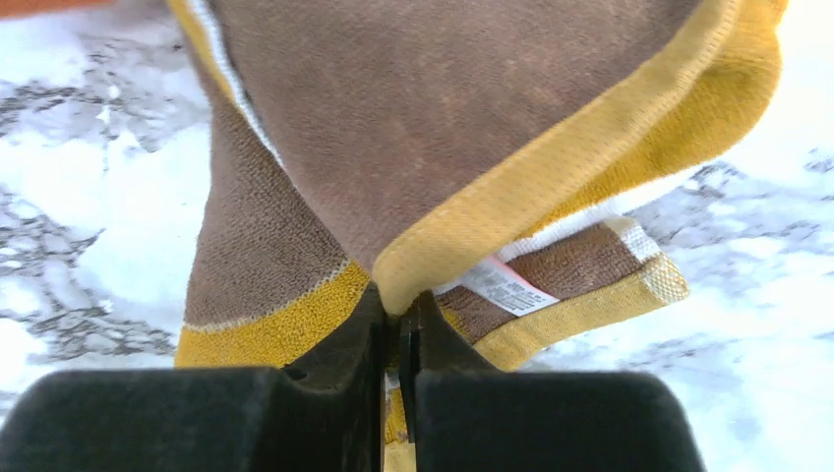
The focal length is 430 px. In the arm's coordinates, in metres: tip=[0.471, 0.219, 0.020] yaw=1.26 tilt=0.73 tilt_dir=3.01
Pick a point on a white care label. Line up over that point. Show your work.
White care label: at (491, 279)
Going straight down, the gripper lands at: (403, 287)
Gap right in the picture ≈ 0.031 m
Gap up in the picture ≈ 0.008 m
Picture right, in the arm's axes = (cos(yaw), sin(yaw)) = (cos(1.26), sin(1.26)) = (0.306, 0.952)
Picture up, in the arm's axes = (-sin(yaw), cos(yaw)) = (-0.952, 0.306)
Move = gap right × picture right + gap up × picture up = 0.031 × (0.306, 0.952) + 0.008 × (-0.952, 0.306) = (0.002, 0.032) m
New position = tip + move = (0.471, 0.219) + (0.002, 0.032) = (0.473, 0.251) m
Distance to move = √(0.002² + 0.032²) = 0.032 m
Lined up already (within 0.02 m)? 0.032 ≥ 0.02, so no
